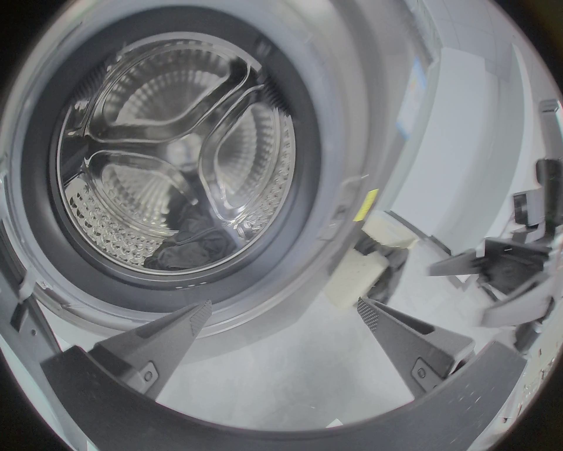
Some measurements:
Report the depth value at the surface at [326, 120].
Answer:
10.9 cm
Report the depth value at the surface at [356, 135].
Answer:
13.7 cm
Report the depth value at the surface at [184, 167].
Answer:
31.0 cm
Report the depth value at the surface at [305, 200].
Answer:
17.5 cm
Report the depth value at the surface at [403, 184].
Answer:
173.7 cm
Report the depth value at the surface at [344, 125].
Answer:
12.4 cm
